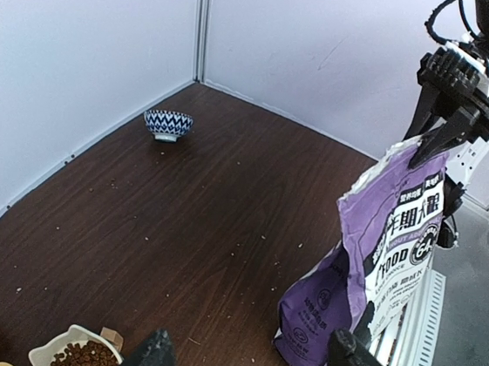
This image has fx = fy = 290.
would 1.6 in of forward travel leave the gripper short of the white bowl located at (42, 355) Yes.
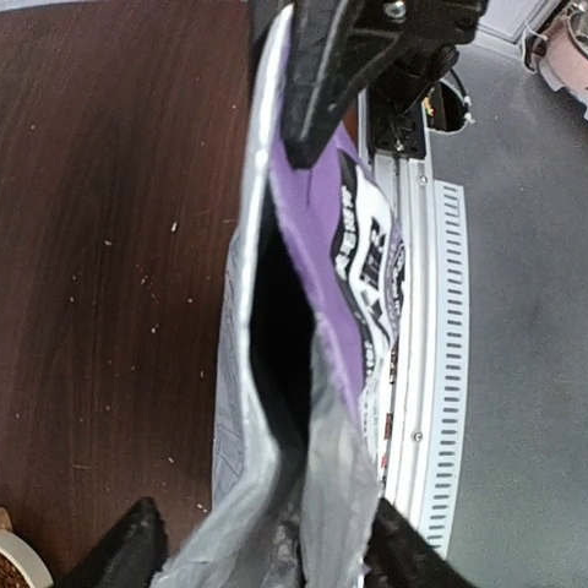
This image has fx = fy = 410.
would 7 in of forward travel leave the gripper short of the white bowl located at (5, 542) No.
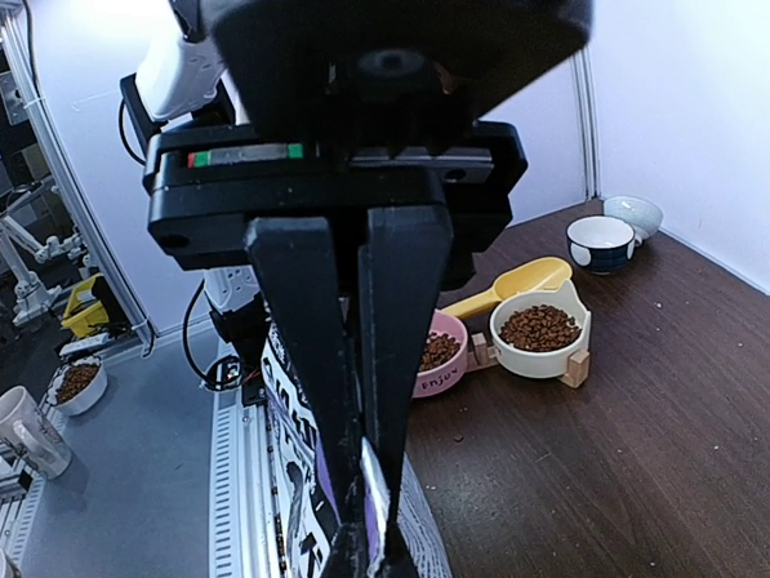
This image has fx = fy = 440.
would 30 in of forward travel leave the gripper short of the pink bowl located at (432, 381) No.
